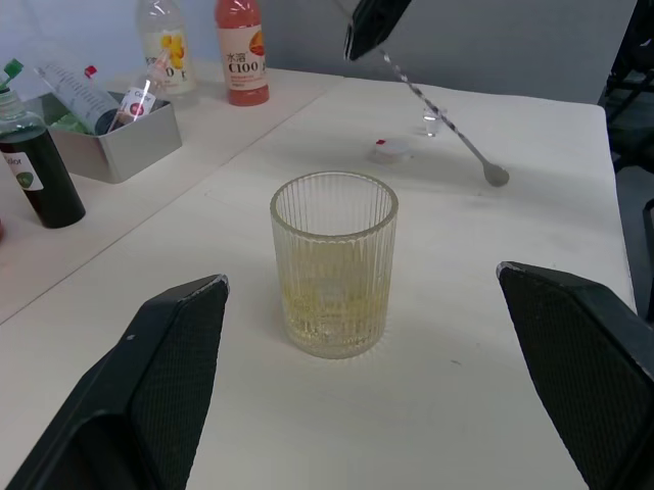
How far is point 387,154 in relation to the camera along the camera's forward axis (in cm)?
45.9

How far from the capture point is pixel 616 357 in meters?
0.06

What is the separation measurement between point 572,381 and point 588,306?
1.4 centimetres

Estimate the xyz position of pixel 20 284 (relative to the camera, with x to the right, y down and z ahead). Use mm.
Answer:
(-235, 30, 307)

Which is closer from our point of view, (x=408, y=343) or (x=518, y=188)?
(x=408, y=343)

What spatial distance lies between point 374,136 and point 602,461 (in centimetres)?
47.1

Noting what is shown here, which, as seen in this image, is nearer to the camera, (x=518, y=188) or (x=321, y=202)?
(x=321, y=202)

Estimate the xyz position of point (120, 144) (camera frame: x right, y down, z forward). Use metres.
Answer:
(-0.218, -0.107, 0.422)

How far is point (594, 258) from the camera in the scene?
313mm

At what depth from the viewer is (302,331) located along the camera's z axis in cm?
25.1

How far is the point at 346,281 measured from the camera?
0.23m

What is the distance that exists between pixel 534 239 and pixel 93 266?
360 mm

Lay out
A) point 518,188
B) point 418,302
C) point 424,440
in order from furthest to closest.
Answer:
1. point 518,188
2. point 418,302
3. point 424,440

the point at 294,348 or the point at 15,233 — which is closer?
the point at 294,348

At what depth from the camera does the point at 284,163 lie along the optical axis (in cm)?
45.6

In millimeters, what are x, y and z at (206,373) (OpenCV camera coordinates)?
(-25, 26, 84)

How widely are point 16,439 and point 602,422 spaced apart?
26.1 centimetres

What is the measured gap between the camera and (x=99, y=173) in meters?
0.43

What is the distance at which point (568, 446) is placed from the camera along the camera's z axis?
2.93 inches

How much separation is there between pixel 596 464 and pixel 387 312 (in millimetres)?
204

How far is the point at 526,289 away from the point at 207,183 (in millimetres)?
385

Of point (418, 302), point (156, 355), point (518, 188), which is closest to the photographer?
point (156, 355)

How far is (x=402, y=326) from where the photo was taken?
0.26 metres
